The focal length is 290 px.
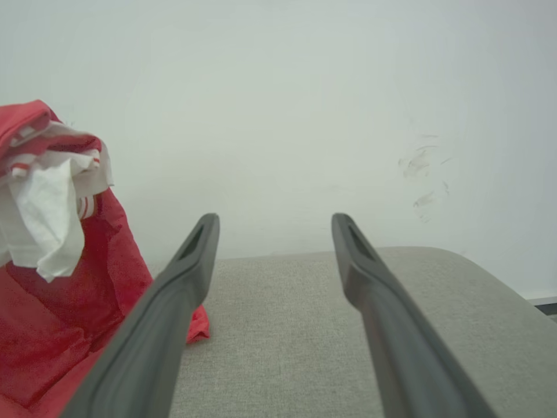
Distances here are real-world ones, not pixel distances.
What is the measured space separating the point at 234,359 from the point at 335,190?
441mm

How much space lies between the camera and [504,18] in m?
0.536

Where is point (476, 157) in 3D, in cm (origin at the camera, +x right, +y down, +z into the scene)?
(43.6, -11.5, 62.3)

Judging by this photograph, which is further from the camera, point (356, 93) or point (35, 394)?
point (356, 93)

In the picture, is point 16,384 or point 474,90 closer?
point 16,384

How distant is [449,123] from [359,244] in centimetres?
63.9

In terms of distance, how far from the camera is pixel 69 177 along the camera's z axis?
0.555ft

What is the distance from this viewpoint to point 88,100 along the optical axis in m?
0.559

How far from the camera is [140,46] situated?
533 mm

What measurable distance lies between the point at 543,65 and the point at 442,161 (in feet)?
0.907

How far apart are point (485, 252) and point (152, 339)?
843mm

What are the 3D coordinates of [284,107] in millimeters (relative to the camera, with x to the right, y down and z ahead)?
(10, -208, 578)

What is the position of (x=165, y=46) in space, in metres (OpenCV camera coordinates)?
(-0.220, -0.317, 0.535)

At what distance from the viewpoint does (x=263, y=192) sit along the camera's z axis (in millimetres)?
633

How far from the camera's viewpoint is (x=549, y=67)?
0.567 m

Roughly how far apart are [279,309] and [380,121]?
0.447 metres

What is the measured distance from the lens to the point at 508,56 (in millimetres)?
559

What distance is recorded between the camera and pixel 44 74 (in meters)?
0.540

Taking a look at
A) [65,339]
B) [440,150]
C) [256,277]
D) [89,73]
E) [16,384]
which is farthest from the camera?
[440,150]

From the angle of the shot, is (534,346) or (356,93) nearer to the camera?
(534,346)

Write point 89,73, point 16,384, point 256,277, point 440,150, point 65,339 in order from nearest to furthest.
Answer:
point 16,384
point 65,339
point 256,277
point 89,73
point 440,150

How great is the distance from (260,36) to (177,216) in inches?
16.37

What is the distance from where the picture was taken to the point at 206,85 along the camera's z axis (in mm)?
559
